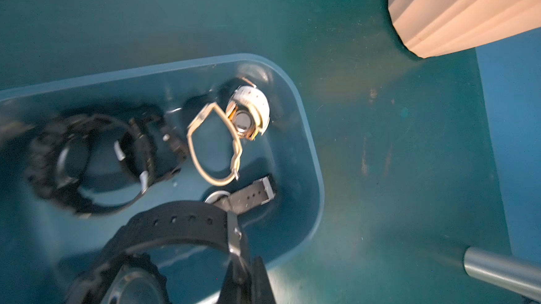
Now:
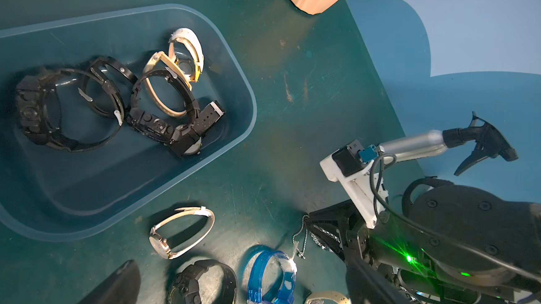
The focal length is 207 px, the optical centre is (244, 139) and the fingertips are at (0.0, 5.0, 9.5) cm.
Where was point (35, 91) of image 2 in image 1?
[56, 136]
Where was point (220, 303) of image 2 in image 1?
out of view
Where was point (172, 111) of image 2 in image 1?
[210, 177]
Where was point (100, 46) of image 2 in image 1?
[147, 94]
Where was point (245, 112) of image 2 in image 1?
[306, 202]
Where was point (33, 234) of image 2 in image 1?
out of view
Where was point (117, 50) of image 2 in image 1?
[167, 97]
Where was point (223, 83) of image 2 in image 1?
[285, 147]
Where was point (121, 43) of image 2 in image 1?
[174, 90]
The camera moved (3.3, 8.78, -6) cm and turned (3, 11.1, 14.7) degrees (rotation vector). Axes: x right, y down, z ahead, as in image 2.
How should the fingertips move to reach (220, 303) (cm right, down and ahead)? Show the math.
In image 1: out of view, so can't triangulate
Depth by eye ~ 24.4 cm
Right of the camera ~ -2.8 cm
Down from the camera ~ 18.0 cm
From the fingertips = (right, down, depth) - fingertips = (-2.8, 18.0, 24.4) - (0.0, 5.0, 9.5) = (-2.8, 13.0, 14.9) cm
Would closing now pinch that exact spot? no
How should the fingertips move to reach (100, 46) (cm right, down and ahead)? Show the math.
In image 1: (147, 94)
Lens distortion: small
Without the rotation = (147, 94) rotated by (-3, -11.1, -14.7) degrees = (86, 135)
Shift in y = 135 - 46 = 89 px
Pixels from centre = 135 - 139 = -4 px
Depth = (focal length * move down - pixels from centre * move ahead) / shift = (207 * 8.78 - (-4) * (-6)) / 89 = (1817.46 - 24) / 89 = 1793.46 / 89 = 20.2 cm
Right of the camera ~ -14.1 cm
Down from the camera ~ -8.6 cm
From the fingertips = (right, down, depth) - fingertips = (-14.1, -8.6, 20.2) - (0.0, 5.0, 9.5) = (-14.1, -13.6, 10.7) cm
Would closing now pinch that exact spot? no
